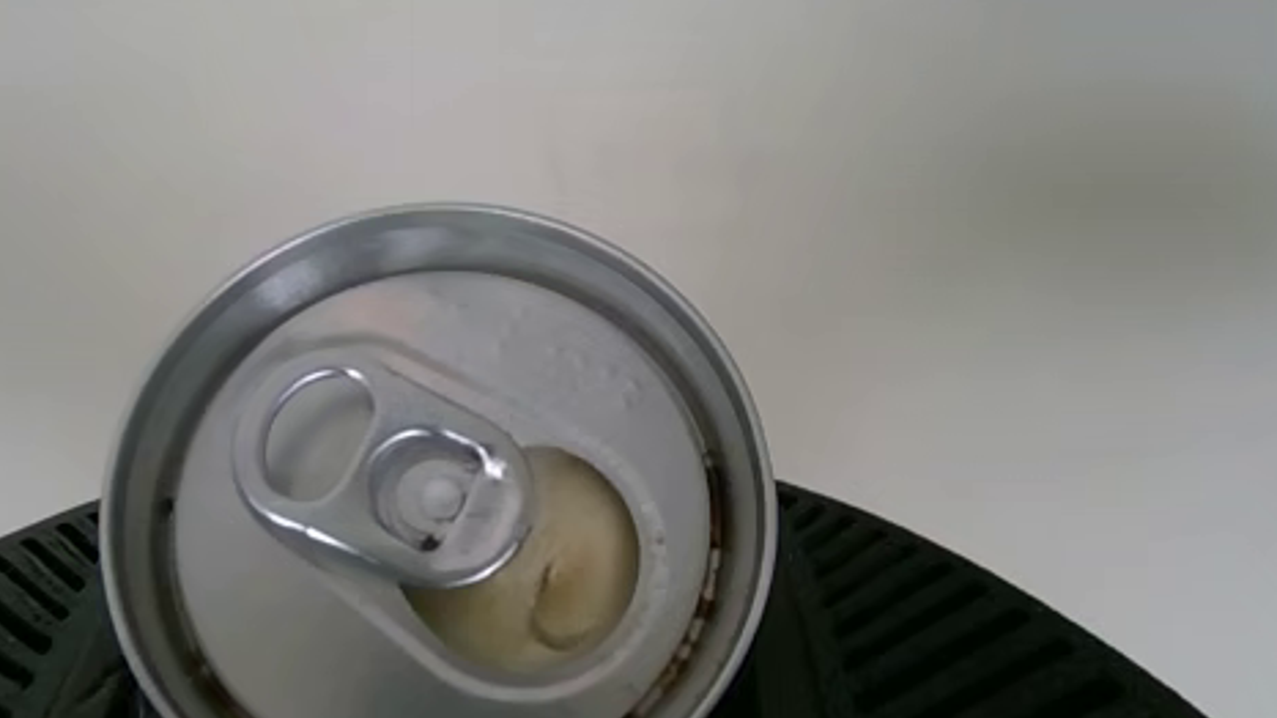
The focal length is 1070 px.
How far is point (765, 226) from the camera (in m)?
0.382
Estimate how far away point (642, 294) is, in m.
0.110
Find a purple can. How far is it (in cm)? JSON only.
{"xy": [248, 601], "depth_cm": 10.1}
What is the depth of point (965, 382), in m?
0.377
